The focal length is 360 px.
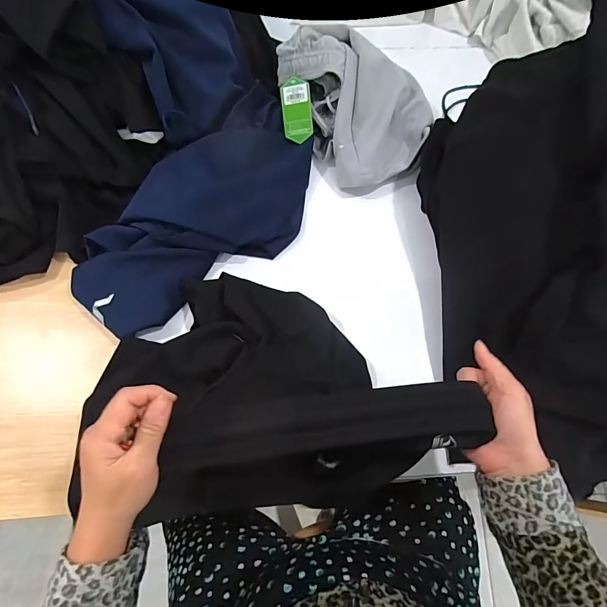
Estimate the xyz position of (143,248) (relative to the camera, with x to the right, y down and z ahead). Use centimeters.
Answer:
(-22.5, -7.8, 50.4)

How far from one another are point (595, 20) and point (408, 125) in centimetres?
25.6

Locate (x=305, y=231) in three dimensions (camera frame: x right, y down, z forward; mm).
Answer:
(3, -115, 574)

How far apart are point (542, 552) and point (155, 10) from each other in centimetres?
79.6

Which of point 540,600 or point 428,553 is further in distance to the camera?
point 428,553

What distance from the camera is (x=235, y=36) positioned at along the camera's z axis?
2.065ft

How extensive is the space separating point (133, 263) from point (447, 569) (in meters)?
0.560

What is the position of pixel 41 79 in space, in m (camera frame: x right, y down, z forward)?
(-0.354, -0.302, 0.483)

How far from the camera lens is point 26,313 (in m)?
0.516

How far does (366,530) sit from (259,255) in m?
0.406

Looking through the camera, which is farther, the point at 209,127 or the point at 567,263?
the point at 209,127

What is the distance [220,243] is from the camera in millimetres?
531

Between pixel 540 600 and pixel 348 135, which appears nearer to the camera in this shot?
pixel 540 600

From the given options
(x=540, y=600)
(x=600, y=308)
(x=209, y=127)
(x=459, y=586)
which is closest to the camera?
(x=540, y=600)

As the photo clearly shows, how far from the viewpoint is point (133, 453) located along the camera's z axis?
27.8cm

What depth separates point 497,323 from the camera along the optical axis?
41.2 centimetres

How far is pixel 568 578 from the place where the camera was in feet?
0.951

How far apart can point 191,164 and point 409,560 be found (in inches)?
23.18

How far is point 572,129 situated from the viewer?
0.382 metres

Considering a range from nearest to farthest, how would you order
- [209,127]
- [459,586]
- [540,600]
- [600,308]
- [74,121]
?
[540,600] → [600,308] → [459,586] → [74,121] → [209,127]

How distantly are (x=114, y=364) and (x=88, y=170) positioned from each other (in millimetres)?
286

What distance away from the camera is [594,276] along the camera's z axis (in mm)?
358

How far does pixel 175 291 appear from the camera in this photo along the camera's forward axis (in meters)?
0.506
